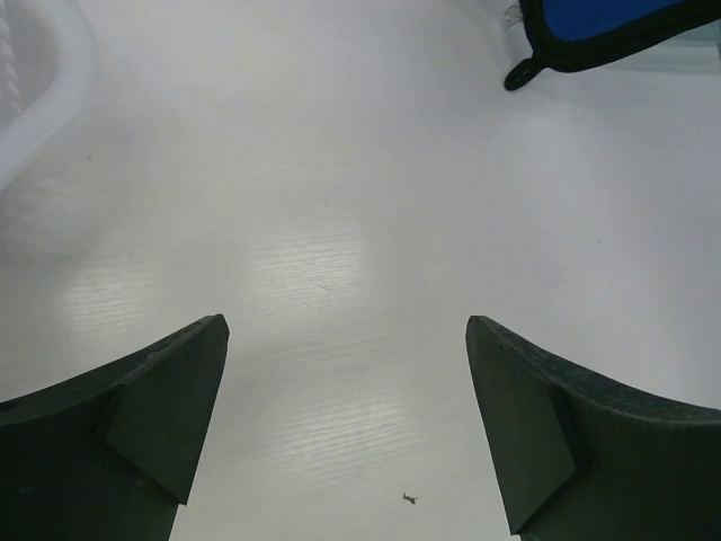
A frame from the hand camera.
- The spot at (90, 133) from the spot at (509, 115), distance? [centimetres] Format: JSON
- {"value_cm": 32.5}
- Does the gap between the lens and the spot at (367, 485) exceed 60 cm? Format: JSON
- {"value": false}
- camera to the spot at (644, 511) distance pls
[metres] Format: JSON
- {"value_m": 0.062}
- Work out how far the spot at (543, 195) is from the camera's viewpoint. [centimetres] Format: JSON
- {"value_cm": 39.6}
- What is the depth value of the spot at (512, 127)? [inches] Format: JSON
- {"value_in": 15.4}
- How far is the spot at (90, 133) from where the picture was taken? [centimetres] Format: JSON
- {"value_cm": 25.4}
